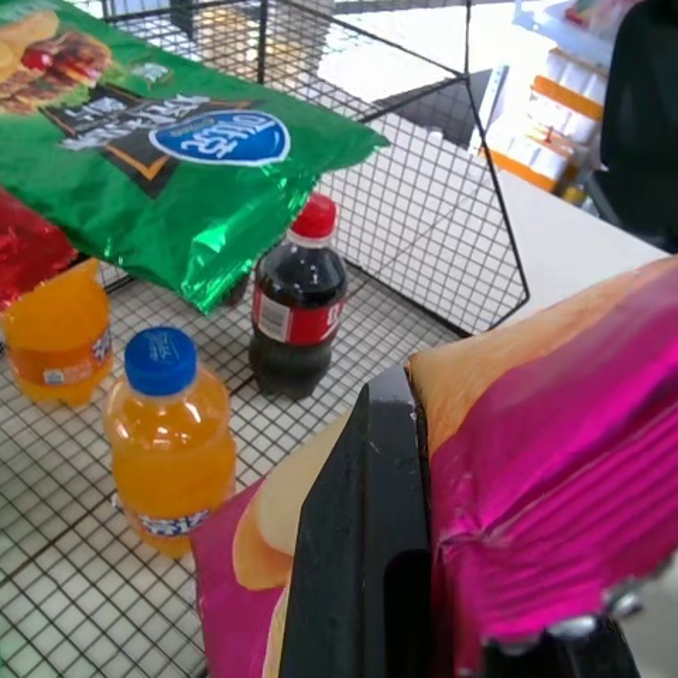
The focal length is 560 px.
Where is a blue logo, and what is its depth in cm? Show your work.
Pixel: (216, 137)
Edge pixels: (150, 138), (288, 138)
Size in the image = 288 − 150 = 138 px
Actual size ≈ 5.1 cm
Depth = focal length × actual size / size in the image = 560 × 5.1 / 138 = 20.7 cm
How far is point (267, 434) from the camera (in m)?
0.39
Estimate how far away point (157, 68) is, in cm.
25.8
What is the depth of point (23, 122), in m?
0.20
